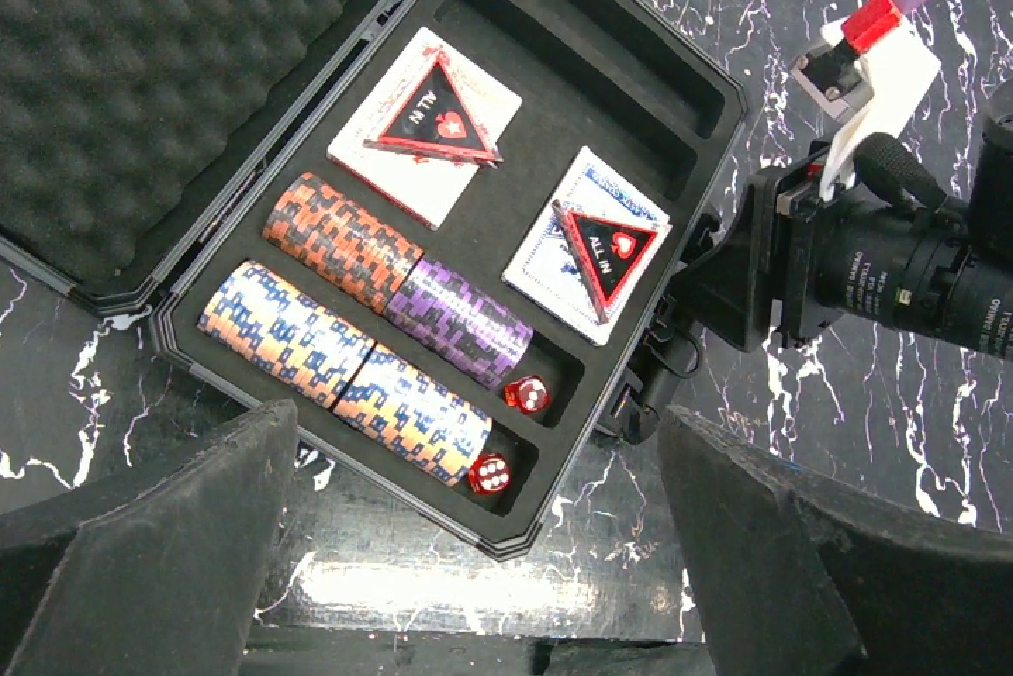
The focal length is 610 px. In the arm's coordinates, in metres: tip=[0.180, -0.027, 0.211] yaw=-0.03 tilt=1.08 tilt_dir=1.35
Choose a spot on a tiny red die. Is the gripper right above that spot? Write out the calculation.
Tiny red die: pixel (526, 395)
Spot straight below the gripper: (379, 430)
Gap right in the image ≈ 0.077 m
Gap up in the image ≈ 0.019 m
Image right, in the arm's axes = (cos(yaw), sin(yaw)) = (cos(-0.03), sin(-0.03)) = (1.000, -0.030)
Image up, in the arm's axes = (-sin(yaw), cos(yaw)) = (0.030, 1.000)
Move = gap right × image right + gap up × image up = 0.077 × (1.000, -0.030) + 0.019 × (0.030, 1.000) = (0.078, 0.017) m
Goal = tip + move = (0.180, -0.027) + (0.078, 0.017) = (0.258, -0.010) m
Distance to move = √(0.078² + 0.017²) = 0.080 m
Lined up (within 0.02 m)? 0.080 ≥ 0.02, so no
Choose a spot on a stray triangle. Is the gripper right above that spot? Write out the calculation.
Stray triangle: pixel (435, 130)
Spot straight below the gripper: (379, 430)
Gap right in the image ≈ 0.022 m
Gap up in the image ≈ 0.151 m
Image right, in the arm's axes = (cos(yaw), sin(yaw)) = (cos(-0.03), sin(-0.03)) = (1.000, -0.030)
Image up, in the arm's axes = (-sin(yaw), cos(yaw)) = (0.030, 1.000)
Move = gap right × image right + gap up × image up = 0.022 × (1.000, -0.030) + 0.151 × (0.030, 1.000) = (0.027, 0.150) m
Goal = tip + move = (0.180, -0.027) + (0.027, 0.150) = (0.207, 0.123) m
Distance to move = √(0.027² + 0.150²) = 0.152 m
Lined up (within 0.02 m)? 0.152 ≥ 0.02, so no
